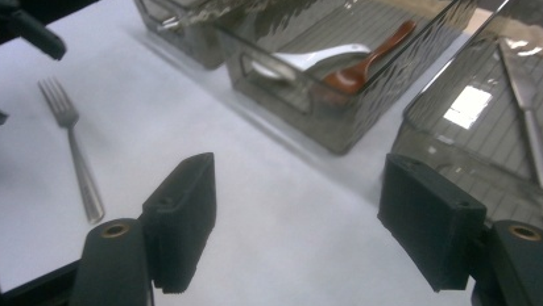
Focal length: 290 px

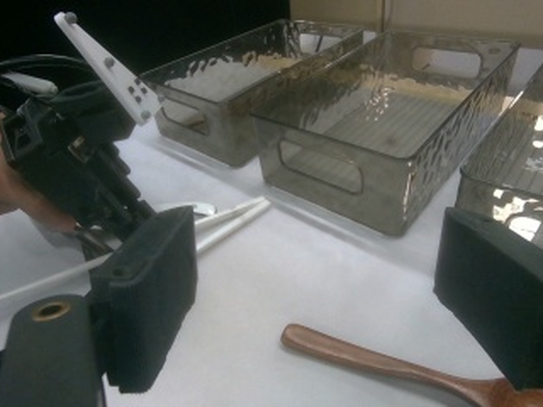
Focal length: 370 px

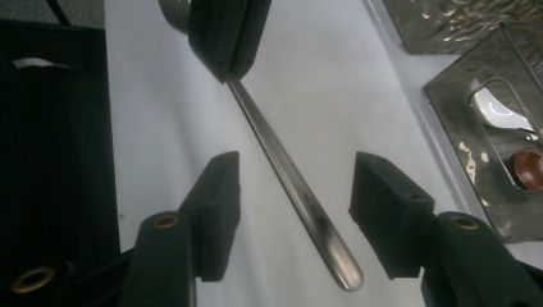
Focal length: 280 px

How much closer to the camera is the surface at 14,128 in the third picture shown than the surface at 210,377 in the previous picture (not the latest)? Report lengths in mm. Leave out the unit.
59

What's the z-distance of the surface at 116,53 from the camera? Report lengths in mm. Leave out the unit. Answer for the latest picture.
187

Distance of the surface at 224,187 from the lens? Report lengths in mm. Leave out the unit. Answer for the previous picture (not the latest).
377

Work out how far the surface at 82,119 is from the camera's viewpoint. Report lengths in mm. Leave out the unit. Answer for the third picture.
181

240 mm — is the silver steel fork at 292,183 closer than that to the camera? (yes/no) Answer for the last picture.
Yes.

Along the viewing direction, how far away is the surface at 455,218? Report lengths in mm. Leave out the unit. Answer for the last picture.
66

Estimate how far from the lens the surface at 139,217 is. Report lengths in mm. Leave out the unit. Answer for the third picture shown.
153

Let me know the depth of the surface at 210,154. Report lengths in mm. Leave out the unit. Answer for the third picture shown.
179

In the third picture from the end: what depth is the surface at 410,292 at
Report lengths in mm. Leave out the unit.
190

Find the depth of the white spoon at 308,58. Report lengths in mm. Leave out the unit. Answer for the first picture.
309

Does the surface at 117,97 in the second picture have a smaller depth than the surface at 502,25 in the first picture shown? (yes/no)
Yes.

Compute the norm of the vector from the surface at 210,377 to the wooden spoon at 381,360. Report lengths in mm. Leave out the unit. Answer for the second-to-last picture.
104

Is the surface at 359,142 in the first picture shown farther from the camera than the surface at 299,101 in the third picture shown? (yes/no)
Yes.

